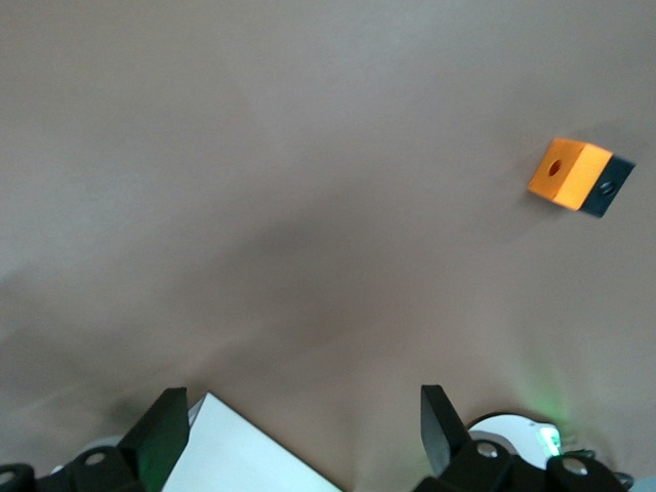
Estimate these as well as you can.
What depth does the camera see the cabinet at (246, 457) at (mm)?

615

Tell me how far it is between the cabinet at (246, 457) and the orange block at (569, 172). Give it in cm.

60.2

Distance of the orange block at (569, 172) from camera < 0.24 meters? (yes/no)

no

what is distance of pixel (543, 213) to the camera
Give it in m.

0.540

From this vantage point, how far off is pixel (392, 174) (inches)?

20.8

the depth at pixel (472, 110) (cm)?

49.7

